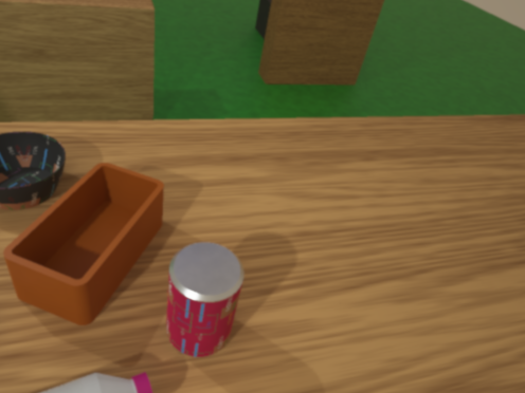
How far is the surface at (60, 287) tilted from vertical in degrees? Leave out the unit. 0
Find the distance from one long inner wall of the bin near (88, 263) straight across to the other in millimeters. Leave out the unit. 86
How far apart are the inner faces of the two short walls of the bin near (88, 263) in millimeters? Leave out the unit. 176
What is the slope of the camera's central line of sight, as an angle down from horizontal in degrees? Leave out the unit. 39
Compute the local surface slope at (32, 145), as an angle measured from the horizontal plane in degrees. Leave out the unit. 73
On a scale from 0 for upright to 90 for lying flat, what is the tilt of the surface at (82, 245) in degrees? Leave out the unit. 90
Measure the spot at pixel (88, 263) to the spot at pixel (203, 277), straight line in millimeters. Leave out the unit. 194
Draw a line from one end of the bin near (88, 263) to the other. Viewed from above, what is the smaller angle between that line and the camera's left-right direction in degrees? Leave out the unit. 74
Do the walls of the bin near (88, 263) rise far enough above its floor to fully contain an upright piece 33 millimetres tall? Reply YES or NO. YES
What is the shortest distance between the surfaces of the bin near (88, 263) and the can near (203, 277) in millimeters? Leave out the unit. 74
